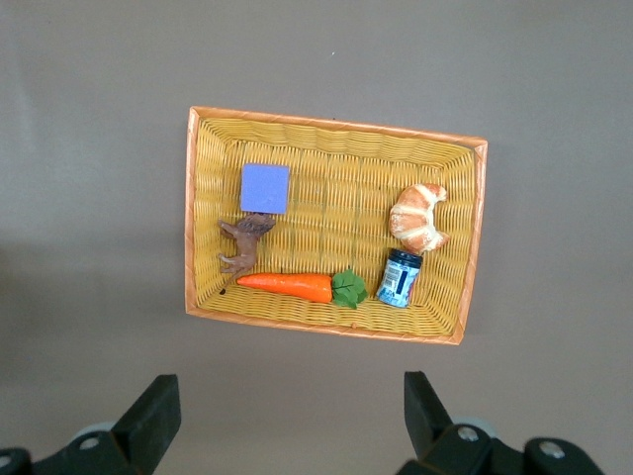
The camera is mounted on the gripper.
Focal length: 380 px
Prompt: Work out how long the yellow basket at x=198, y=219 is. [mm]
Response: 390 millimeters.

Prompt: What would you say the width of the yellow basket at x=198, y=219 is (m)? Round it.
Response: 0.28 meters.

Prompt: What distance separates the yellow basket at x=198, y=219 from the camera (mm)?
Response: 516 millimeters.

